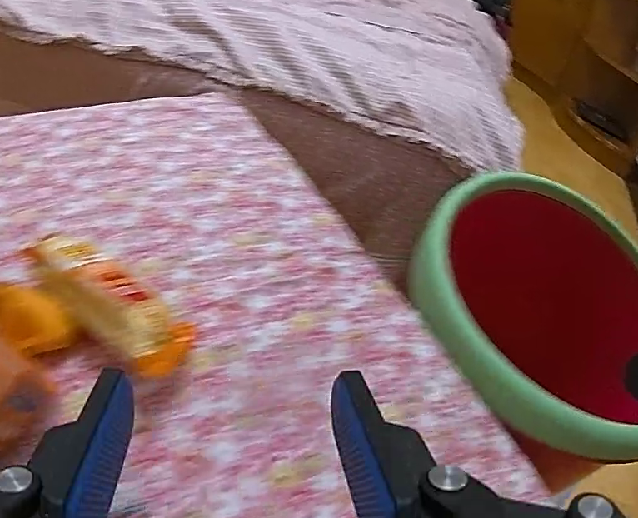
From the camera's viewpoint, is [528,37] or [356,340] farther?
[528,37]

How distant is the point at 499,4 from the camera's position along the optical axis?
1.40 metres

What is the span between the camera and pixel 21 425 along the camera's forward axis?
0.16 metres

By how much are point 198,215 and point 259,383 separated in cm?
12.5

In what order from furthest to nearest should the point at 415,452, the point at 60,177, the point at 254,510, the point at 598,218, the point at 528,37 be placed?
the point at 528,37 → the point at 598,218 → the point at 60,177 → the point at 254,510 → the point at 415,452

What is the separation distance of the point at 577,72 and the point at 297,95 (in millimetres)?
2184

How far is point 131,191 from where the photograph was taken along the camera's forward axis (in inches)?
12.42

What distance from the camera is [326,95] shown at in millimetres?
707

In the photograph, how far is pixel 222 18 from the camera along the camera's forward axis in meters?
0.77

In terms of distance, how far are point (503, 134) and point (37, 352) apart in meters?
0.70

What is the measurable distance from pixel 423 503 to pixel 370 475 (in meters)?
0.01

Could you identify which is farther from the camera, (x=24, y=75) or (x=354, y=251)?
(x=24, y=75)

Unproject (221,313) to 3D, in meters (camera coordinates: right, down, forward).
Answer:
(-0.050, 0.029, 0.263)

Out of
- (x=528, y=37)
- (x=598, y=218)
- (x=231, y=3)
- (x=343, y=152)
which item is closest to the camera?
(x=598, y=218)

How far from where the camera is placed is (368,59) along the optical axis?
0.74 metres

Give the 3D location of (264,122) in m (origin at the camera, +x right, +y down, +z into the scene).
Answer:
(-0.077, -0.201, 0.730)

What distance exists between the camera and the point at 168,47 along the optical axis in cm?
74.5

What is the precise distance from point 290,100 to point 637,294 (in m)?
0.52

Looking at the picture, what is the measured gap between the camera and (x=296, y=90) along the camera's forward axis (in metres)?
0.71

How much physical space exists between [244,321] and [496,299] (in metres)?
0.29

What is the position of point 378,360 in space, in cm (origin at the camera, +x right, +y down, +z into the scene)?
(3.2, 5.3, 26.4)

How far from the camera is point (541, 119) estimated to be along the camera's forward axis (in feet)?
7.54

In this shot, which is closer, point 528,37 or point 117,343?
point 117,343
